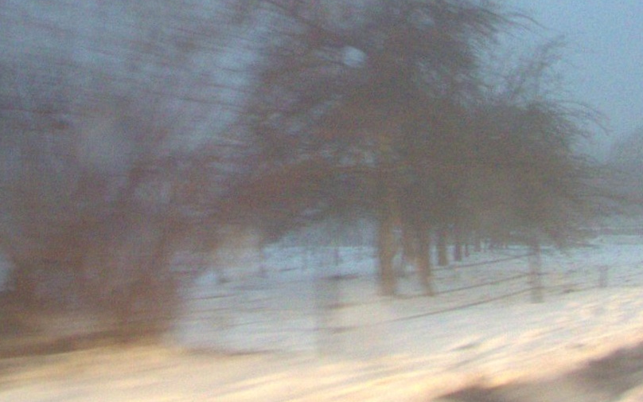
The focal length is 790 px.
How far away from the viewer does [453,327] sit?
9.20 meters

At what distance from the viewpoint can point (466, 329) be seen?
29.1 feet

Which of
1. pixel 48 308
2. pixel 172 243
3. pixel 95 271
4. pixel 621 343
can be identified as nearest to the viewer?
pixel 95 271

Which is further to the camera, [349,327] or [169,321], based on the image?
[169,321]

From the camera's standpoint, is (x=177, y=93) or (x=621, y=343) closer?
(x=177, y=93)

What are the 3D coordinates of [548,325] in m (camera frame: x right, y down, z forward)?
(2.36, 1.31, 9.37)

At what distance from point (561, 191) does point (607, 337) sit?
21.3 feet

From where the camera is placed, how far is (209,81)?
7.24 metres

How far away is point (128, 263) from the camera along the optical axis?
597 centimetres

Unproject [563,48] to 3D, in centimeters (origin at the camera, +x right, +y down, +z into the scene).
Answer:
(633, -399, 2349)

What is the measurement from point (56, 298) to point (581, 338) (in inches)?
210

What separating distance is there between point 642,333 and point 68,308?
6.35 metres

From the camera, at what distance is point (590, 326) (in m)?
9.37

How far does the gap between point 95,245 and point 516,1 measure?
10.8 metres

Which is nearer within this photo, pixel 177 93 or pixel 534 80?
pixel 177 93

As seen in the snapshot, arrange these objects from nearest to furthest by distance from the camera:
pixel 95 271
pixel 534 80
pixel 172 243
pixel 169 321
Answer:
pixel 95 271, pixel 172 243, pixel 169 321, pixel 534 80

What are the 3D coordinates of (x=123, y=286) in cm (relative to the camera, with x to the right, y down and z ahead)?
(-153, 65, 599)

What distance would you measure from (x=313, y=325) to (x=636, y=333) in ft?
11.7

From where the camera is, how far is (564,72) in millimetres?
22268

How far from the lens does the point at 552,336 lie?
28.9 ft

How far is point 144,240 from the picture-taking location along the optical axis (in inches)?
250

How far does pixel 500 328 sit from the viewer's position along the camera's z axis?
9128 mm

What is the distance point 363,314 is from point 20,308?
282 inches
